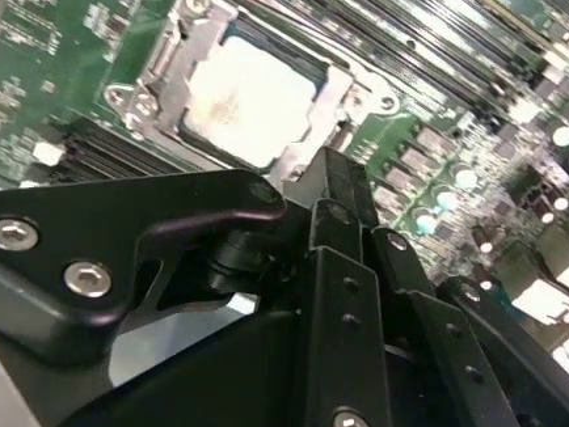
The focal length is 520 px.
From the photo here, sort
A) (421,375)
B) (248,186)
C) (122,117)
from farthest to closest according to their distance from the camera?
(122,117), (248,186), (421,375)

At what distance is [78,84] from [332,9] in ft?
0.352

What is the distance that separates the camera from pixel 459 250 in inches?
9.67

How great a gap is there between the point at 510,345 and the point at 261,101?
135 millimetres

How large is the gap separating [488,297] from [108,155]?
6.73 inches

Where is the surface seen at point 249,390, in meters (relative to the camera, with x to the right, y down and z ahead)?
(-0.005, 0.024, 0.071)

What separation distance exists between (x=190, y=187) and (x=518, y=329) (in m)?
0.075

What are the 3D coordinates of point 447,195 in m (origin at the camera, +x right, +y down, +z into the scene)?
(0.071, -0.008, 0.222)

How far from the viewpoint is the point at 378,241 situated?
0.121 meters

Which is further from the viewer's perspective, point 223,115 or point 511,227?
point 511,227

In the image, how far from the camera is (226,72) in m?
0.199

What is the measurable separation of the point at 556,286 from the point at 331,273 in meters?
0.168

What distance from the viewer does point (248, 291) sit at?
112mm

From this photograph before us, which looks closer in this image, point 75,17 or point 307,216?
point 307,216

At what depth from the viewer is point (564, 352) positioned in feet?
0.721

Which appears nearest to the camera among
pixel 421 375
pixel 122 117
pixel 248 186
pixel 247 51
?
pixel 421 375

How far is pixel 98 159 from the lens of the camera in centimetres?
22.8

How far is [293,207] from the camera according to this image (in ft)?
0.394

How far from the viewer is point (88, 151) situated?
0.738 feet

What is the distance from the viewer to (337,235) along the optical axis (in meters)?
0.111

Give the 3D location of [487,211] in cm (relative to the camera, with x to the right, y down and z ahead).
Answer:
(9.3, -0.1, 23.4)

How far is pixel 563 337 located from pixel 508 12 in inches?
5.49

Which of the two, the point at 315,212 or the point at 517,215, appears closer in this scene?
the point at 315,212
